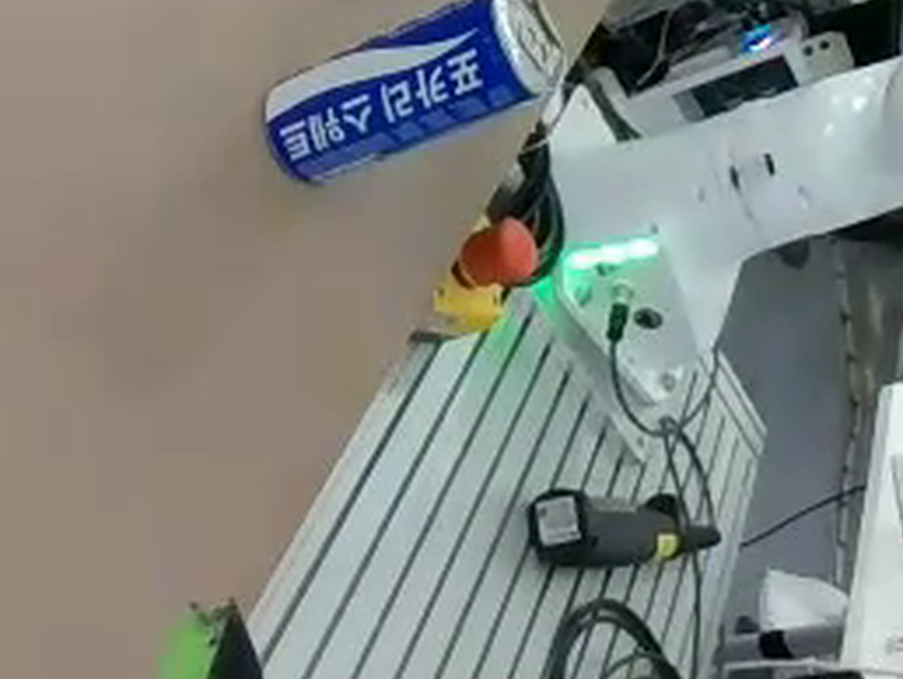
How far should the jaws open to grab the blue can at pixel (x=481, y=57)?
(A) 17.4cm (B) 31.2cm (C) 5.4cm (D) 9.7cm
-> C
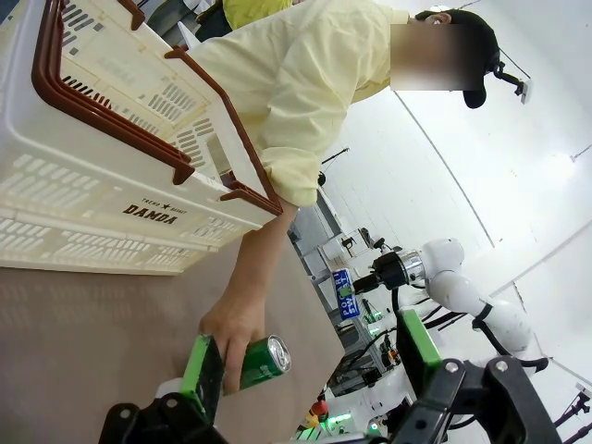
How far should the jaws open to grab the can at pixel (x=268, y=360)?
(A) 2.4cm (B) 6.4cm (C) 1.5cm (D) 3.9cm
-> B
